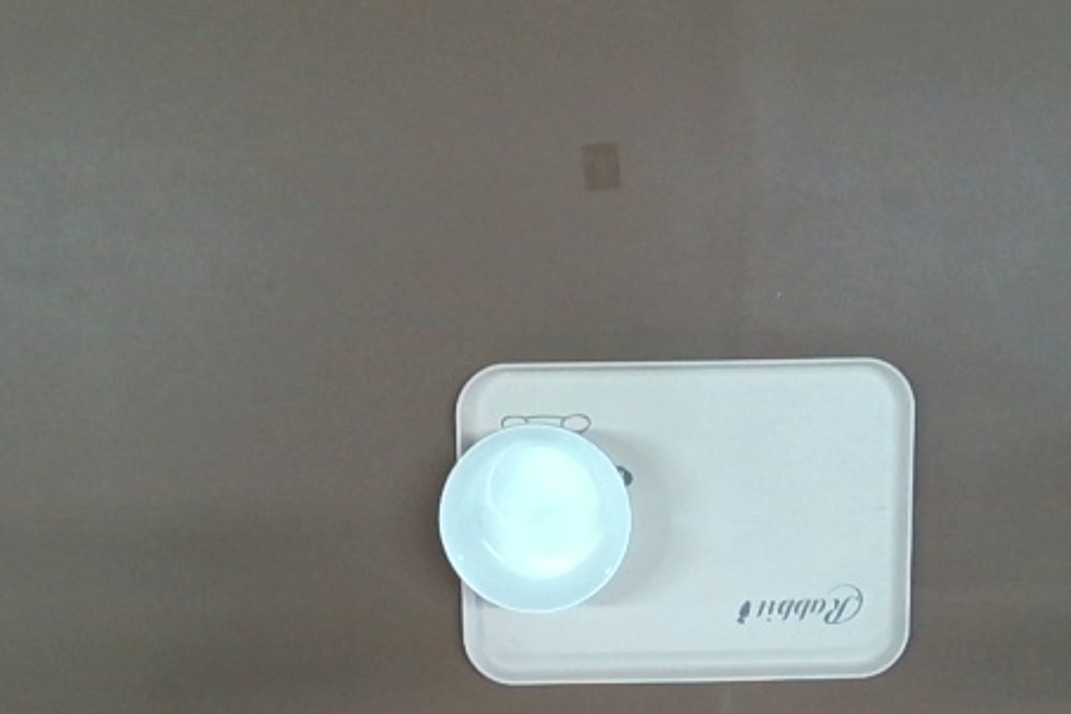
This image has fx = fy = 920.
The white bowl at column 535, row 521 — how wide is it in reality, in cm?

11.9 centimeters

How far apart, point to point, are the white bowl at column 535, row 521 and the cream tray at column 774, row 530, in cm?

16.4 centimeters

